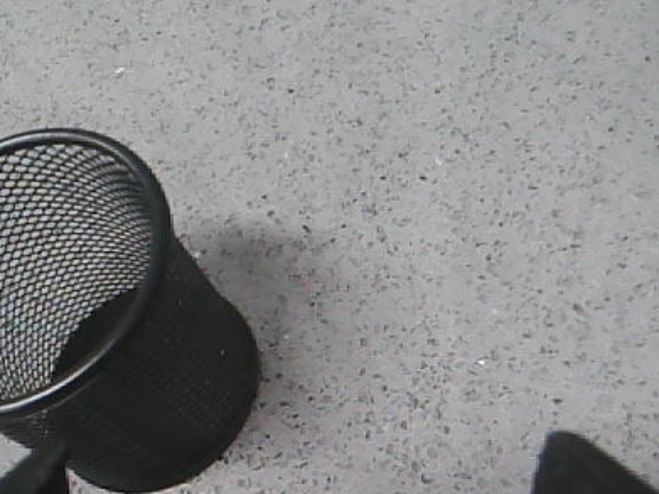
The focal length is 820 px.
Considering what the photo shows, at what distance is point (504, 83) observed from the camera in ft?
1.11

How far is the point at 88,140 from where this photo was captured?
236mm

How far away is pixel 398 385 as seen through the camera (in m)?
0.28

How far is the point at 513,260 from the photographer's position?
11.72 inches

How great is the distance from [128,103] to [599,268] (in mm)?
217

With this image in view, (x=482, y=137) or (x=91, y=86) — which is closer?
(x=482, y=137)

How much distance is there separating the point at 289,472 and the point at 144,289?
99 millimetres

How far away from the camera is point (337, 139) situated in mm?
342

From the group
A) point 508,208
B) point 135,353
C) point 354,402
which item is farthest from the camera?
point 508,208

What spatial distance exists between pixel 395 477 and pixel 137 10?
0.866ft

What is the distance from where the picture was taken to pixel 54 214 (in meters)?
0.27

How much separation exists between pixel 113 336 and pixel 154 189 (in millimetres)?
44

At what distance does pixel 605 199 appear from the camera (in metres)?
0.30

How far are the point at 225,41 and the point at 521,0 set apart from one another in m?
0.13

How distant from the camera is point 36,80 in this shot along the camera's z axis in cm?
39.8

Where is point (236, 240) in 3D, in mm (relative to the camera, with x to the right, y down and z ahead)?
(-37, -3, 327)

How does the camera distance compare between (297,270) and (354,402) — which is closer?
(354,402)

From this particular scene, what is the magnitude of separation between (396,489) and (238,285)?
99 mm

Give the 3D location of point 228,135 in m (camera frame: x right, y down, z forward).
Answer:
(-0.044, -0.048, 0.356)

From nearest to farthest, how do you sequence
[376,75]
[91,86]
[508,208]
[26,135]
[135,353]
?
[135,353] → [26,135] → [508,208] → [376,75] → [91,86]

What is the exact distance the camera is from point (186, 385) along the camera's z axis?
24.6 centimetres

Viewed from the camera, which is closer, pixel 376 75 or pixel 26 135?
pixel 26 135

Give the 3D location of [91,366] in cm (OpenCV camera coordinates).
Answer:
(-5.8, 2.9, 20.0)
